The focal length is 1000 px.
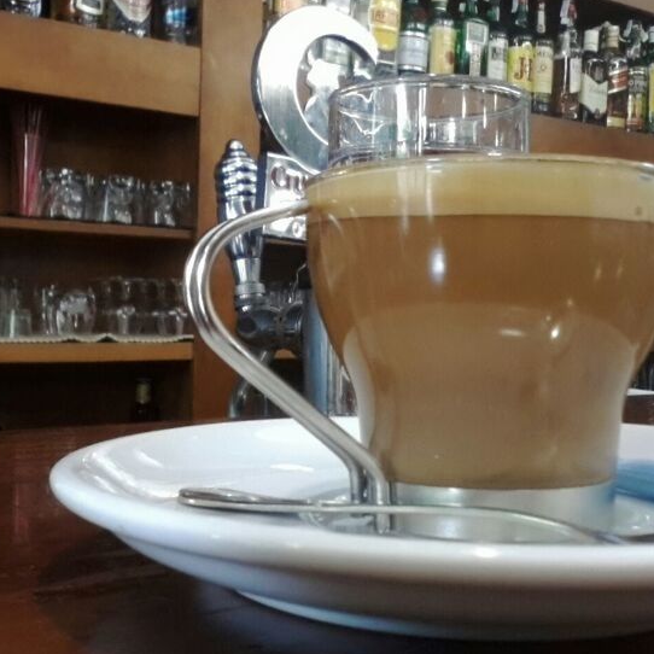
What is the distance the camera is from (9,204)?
1696 millimetres

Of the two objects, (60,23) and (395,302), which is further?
(60,23)

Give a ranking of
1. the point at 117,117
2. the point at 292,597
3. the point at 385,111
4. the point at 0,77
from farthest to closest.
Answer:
the point at 117,117 → the point at 0,77 → the point at 385,111 → the point at 292,597

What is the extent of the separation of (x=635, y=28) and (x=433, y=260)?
226 centimetres

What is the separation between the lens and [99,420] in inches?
72.0

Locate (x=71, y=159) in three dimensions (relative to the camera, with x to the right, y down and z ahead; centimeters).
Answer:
(-46, -30, 180)

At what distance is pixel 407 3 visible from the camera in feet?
6.51

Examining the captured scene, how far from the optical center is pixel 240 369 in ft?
1.03

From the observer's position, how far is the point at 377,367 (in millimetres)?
343

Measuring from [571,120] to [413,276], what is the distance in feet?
6.55

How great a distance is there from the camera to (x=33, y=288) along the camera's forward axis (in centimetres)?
173

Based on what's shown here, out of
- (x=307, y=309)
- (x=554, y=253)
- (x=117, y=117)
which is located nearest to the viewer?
(x=554, y=253)

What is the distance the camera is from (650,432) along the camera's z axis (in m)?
0.47

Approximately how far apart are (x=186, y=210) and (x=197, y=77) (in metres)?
0.23

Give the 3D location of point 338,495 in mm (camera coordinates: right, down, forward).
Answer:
(4, 61, 368)

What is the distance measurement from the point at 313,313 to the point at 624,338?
44 cm

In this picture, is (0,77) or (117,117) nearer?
(0,77)

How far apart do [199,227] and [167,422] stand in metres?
1.00

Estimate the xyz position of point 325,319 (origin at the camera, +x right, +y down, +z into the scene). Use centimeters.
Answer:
(0, 0, 37)

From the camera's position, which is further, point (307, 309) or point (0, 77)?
point (0, 77)

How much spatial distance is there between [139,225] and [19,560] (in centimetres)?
144

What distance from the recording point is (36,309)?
169 cm

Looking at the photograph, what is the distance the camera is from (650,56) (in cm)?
240
